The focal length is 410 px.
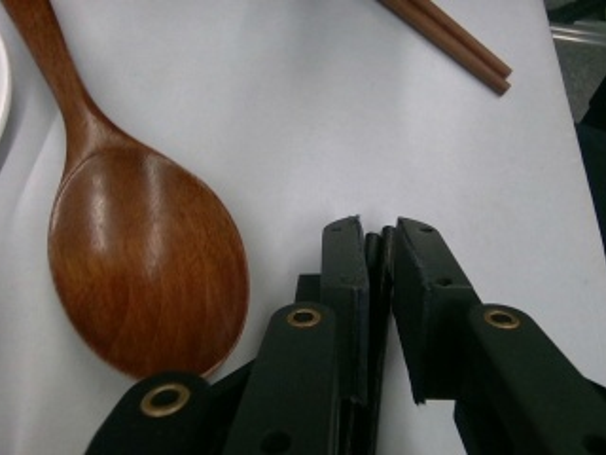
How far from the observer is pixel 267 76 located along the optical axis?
14.1 cm

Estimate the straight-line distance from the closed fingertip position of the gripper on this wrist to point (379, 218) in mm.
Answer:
13

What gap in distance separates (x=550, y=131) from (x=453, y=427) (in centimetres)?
10.2

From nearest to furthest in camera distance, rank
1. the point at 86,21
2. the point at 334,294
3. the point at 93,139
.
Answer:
the point at 334,294, the point at 93,139, the point at 86,21

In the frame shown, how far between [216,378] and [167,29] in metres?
0.120

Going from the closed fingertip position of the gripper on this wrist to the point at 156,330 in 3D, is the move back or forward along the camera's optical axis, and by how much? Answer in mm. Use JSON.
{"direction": "back", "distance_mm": 22}

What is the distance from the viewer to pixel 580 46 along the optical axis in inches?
38.06

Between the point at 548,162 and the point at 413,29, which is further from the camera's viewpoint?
the point at 413,29

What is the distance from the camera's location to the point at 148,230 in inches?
3.95

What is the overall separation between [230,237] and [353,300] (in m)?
0.049

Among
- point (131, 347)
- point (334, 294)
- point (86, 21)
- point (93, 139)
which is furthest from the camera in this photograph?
point (86, 21)

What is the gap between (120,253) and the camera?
97 mm

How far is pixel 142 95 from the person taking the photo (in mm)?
137

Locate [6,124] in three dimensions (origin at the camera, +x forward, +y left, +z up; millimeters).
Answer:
(130, 87, 31)

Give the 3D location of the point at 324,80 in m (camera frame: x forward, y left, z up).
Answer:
(0.141, -0.008, 0.051)

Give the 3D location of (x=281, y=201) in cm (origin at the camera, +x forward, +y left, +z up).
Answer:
(12.2, 0.6, 0.7)

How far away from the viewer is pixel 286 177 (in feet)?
0.412

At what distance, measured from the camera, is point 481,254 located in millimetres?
116

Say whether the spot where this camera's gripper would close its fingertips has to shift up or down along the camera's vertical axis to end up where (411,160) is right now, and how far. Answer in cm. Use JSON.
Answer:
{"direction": "up", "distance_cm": 2.9}

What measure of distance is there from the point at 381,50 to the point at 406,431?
0.125 metres

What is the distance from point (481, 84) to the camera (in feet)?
0.466

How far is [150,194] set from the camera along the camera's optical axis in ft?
0.350

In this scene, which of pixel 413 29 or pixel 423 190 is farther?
pixel 413 29

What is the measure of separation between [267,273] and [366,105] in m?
0.066

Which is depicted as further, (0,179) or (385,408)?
(0,179)

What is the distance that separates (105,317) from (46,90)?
0.084 meters

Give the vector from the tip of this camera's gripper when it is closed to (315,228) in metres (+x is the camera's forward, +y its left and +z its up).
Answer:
(0.007, 0.016, 0.007)
